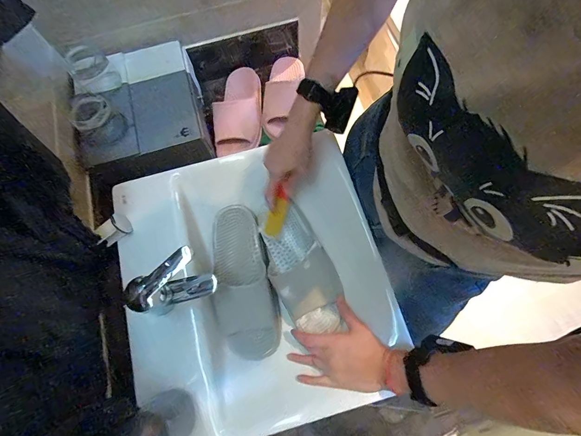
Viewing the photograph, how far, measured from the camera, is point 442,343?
1.299 ft

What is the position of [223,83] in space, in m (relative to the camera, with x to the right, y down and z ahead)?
(-0.167, -0.338, 0.743)

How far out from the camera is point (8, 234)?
41.7cm

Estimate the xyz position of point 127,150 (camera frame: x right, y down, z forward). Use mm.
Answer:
(-310, -128, 563)

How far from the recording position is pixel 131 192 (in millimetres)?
534

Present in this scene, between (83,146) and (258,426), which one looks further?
(83,146)

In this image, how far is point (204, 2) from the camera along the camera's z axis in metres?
0.594

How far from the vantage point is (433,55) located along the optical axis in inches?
7.64

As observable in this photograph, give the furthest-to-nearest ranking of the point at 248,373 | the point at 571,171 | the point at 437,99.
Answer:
1. the point at 248,373
2. the point at 437,99
3. the point at 571,171

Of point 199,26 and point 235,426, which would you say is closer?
point 235,426

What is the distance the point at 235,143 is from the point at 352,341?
461mm

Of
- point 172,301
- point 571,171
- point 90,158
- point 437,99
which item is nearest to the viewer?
point 571,171

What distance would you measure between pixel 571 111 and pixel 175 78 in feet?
2.111

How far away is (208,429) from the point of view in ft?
1.427

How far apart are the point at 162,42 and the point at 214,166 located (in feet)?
1.022

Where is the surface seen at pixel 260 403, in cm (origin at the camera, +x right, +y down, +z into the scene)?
(-4.7, 28.6, 45.6)

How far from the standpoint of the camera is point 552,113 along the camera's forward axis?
0.518ft

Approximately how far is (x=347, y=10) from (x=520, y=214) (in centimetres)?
33.5

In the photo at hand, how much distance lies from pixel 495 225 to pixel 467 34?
123 millimetres

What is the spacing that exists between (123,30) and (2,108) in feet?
1.029

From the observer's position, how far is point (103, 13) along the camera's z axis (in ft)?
1.786

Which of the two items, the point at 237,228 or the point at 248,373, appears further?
the point at 237,228

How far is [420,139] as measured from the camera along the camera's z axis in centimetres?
22.2
